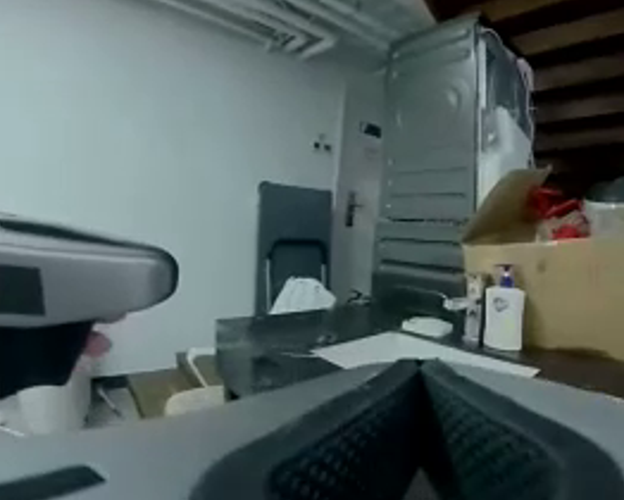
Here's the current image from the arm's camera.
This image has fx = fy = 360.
> Point to any box, then give the depth in metres.
615,286, 0.56 m
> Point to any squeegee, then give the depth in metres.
Not found
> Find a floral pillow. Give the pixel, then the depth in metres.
Not visible
